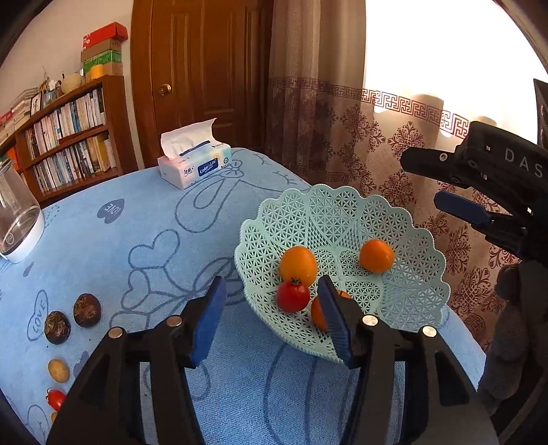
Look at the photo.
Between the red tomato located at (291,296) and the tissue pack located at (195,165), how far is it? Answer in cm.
approximately 29.3 centimetres

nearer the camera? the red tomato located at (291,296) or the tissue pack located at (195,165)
the red tomato

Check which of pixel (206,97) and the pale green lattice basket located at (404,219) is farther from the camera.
pixel (206,97)

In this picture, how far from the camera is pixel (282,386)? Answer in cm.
approximately 13.3 centimetres

